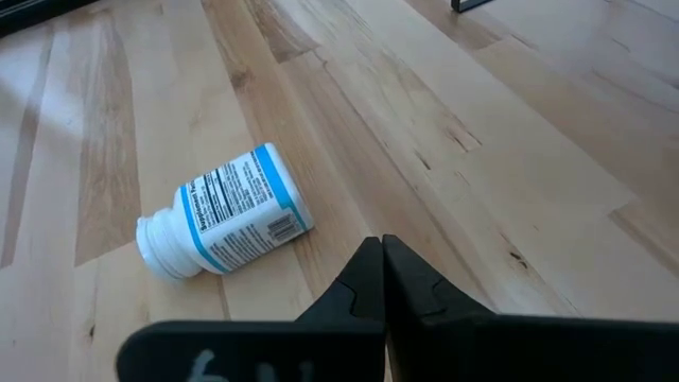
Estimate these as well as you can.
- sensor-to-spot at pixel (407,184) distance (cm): 21
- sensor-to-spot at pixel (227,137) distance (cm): 26
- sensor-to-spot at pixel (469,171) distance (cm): 20
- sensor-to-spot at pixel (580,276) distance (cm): 16
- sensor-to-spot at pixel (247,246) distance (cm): 18
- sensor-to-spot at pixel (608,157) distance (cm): 19
